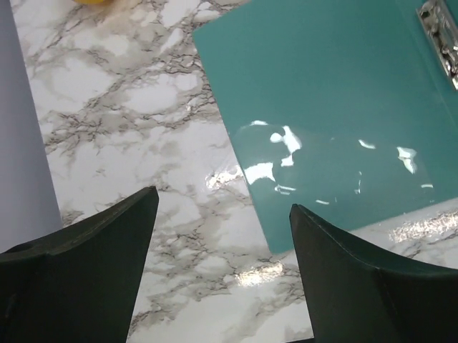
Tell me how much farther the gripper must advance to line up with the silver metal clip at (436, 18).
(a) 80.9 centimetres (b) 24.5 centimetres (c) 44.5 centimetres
(b)
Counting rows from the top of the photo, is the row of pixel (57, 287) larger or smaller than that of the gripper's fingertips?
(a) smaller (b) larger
(b)
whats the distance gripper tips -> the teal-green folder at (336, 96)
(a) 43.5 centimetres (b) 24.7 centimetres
(b)
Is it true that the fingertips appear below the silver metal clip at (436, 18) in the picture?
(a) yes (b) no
(a)
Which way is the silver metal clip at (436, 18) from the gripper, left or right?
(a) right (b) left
(a)
